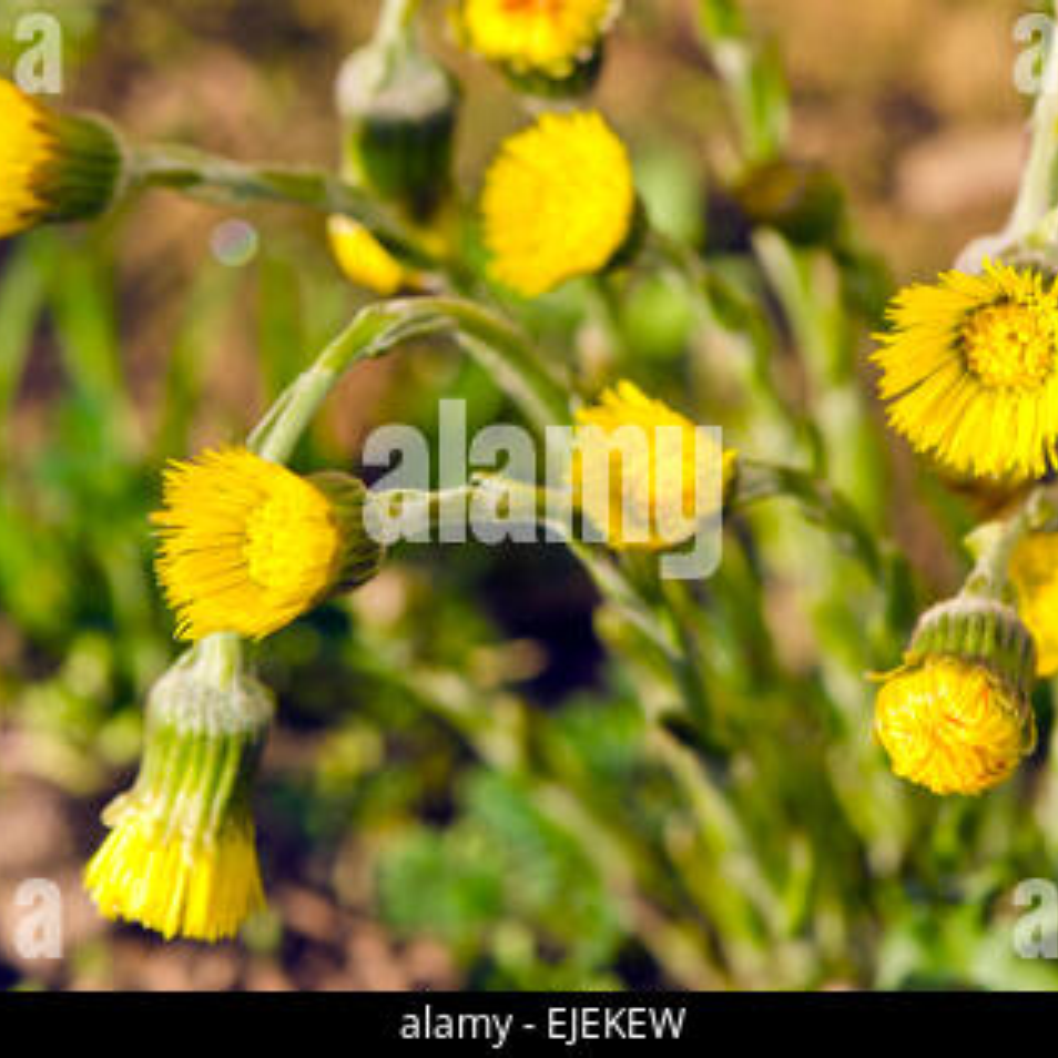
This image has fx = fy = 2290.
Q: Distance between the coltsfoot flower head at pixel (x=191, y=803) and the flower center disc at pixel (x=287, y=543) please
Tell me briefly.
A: About 0.028 meters apart.
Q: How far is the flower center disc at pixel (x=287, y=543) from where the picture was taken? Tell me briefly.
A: Maybe 0.175 meters.
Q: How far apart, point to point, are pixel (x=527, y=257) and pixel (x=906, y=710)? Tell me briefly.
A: It comes to 0.051 meters.
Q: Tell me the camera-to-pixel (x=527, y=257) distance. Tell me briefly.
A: I'd estimate 0.197 meters.
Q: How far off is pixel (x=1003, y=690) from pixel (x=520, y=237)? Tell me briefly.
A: It's about 0.057 meters.
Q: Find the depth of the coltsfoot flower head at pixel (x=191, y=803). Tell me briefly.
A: Its depth is about 0.190 meters.
